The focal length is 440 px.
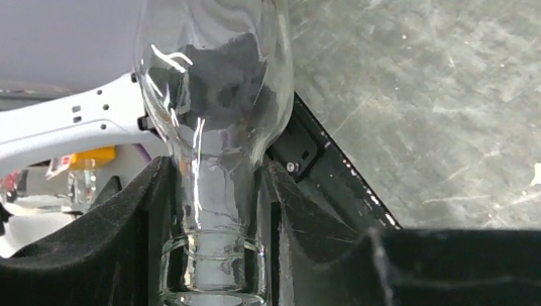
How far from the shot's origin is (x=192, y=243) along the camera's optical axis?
124mm

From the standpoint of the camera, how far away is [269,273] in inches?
5.14

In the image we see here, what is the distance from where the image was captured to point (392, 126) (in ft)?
1.289

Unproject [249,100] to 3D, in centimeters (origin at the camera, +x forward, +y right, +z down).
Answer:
(13.7, -0.7, -1.7)

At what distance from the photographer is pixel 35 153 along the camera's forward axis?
1.342 feet

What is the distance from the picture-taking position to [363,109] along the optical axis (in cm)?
41.3

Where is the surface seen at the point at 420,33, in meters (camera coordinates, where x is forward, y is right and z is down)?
(0.368, 0.124, -0.100)

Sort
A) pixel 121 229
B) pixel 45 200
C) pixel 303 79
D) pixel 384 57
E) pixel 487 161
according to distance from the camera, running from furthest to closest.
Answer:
pixel 45 200 → pixel 303 79 → pixel 384 57 → pixel 487 161 → pixel 121 229

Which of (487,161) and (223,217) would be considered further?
(487,161)

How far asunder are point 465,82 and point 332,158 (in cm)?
14.3

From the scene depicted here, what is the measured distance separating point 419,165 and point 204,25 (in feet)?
0.929

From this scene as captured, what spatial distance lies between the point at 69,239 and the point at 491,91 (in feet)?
1.075

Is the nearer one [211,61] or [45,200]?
[211,61]

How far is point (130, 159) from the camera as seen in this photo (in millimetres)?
750

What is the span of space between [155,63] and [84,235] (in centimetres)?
7.1

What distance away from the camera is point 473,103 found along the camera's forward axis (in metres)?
0.342

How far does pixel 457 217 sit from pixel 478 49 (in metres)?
0.129

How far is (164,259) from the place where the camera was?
0.125 meters

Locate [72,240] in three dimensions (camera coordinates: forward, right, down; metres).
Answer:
(0.079, -0.037, 0.016)

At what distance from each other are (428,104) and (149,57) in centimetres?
28.4

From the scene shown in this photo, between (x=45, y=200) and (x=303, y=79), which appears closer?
(x=303, y=79)

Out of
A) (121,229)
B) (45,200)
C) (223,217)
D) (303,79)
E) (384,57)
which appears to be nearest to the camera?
(121,229)

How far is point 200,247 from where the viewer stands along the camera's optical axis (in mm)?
124
